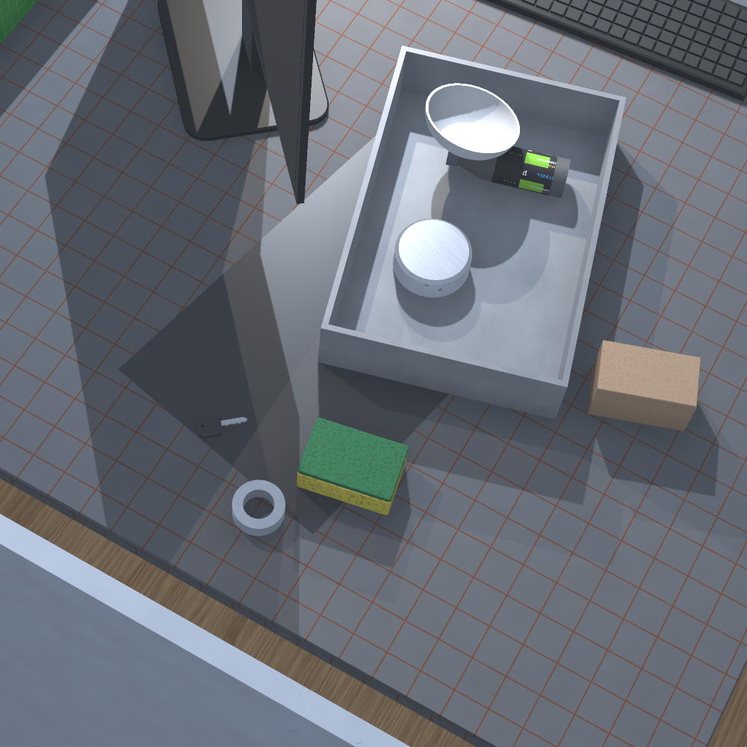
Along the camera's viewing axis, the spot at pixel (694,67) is 2.0 m out.
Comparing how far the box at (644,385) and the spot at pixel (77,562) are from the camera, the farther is the box at (644,385).
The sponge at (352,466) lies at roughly 1.7 m from the camera.
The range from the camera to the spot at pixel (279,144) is 1.9 m.
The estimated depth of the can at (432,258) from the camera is 1.8 m.
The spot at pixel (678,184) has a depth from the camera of 1.9 m.
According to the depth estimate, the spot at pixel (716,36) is 2.0 m from the camera.
